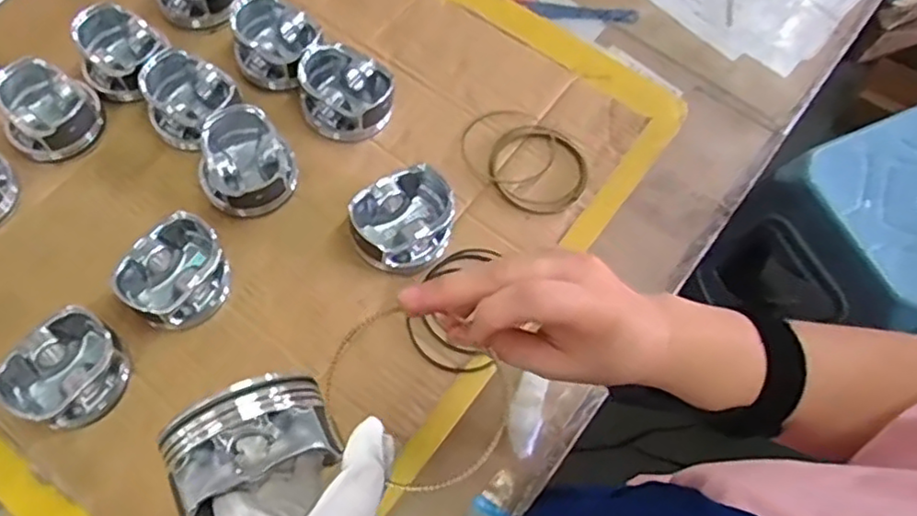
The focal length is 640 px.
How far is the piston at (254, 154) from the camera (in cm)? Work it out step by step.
Opposite edges: (247, 103), (247, 218)
True size ~ 10.0 cm
Size in the image = 218 - 103 = 115 px
Distance = focal length * true size / size in the image = 640 * 10.0 / 115 = 55.7 cm
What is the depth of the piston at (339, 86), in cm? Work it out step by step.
Opposite edges: (342, 44), (342, 142)
True size ~ 9.1 cm
Size in the image = 142 - 44 = 98 px
Distance = focal length * true size / size in the image = 640 * 9.1 / 98 = 59.4 cm
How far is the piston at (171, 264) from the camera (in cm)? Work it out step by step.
Opposite edges: (132, 311), (214, 230)
True size ~ 9.4 cm
Size in the image = sqrt((214 - 132)**2 + (311 - 230)**2) = 115 px
Distance = focal length * true size / size in the image = 640 * 9.4 / 115 = 52.3 cm
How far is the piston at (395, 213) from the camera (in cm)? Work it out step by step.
Opposite edges: (410, 166), (410, 276)
True size ~ 9.3 cm
Size in the image = 276 - 166 = 110 px
Distance = focal length * true size / size in the image = 640 * 9.3 / 110 = 54.1 cm
